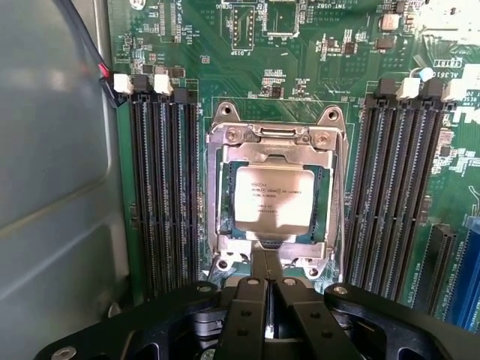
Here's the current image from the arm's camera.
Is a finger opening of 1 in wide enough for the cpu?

no

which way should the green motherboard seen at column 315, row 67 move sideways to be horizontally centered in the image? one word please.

left

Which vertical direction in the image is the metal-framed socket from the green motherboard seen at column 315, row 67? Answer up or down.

down

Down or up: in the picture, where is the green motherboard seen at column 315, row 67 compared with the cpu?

up

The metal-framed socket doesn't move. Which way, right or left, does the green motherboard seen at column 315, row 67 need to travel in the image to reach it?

left

